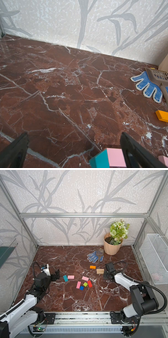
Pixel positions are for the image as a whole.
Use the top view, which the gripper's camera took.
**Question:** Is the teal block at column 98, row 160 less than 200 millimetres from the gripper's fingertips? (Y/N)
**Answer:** Y

